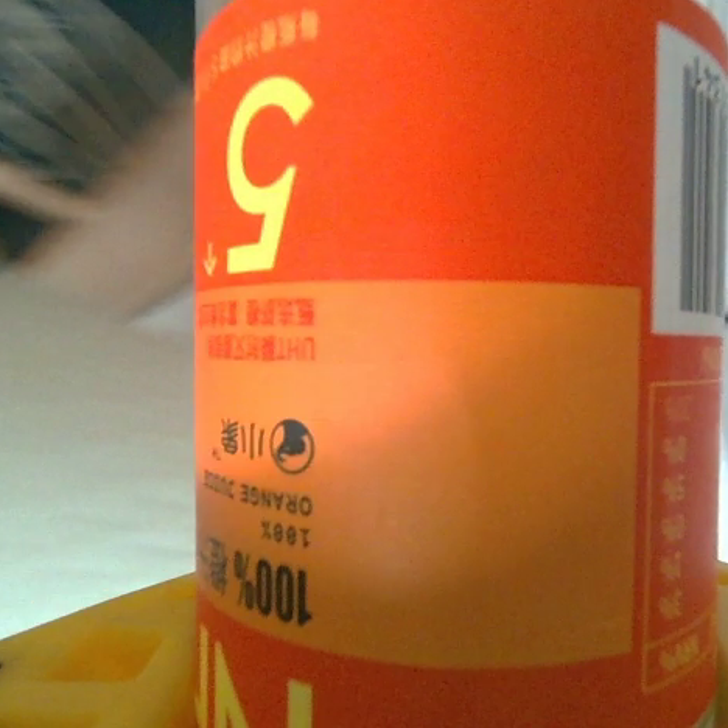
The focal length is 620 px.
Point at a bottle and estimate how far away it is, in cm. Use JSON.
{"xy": [461, 199], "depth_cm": 4.9}
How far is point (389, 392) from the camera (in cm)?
5.0
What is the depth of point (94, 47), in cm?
41.1
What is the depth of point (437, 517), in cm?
4.9
